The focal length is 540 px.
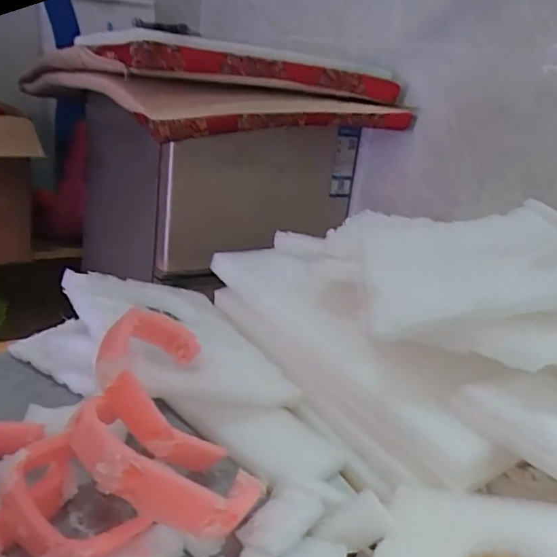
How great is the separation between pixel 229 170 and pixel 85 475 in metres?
0.767

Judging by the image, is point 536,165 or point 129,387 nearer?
point 129,387

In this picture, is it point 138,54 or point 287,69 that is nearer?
point 138,54

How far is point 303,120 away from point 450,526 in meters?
0.724

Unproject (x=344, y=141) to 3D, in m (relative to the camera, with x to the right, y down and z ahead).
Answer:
(0.136, -0.283, 1.125)

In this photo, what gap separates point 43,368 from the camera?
0.589 m

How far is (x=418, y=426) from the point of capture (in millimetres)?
499

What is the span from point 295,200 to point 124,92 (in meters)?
0.437

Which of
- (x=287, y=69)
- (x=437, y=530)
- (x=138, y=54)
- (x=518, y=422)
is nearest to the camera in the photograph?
(x=437, y=530)

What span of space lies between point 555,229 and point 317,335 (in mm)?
263

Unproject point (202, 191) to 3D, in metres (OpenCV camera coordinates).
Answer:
(-0.177, -0.201, 1.261)

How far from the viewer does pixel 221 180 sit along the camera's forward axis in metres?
1.176

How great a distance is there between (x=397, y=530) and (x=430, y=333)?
0.574 ft

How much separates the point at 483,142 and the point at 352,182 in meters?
0.303

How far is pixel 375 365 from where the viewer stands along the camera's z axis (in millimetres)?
545

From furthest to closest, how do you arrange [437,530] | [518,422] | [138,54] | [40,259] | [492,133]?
1. [40,259]
2. [492,133]
3. [138,54]
4. [518,422]
5. [437,530]

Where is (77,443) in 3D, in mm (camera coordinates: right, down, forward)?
(-143, 117, 386)

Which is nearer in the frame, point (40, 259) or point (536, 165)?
point (536, 165)

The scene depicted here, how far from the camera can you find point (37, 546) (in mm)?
347

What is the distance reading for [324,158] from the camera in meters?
1.101

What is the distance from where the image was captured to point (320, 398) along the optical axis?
22.23 inches

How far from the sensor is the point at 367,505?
43.0 cm

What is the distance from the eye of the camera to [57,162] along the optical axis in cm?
138.9
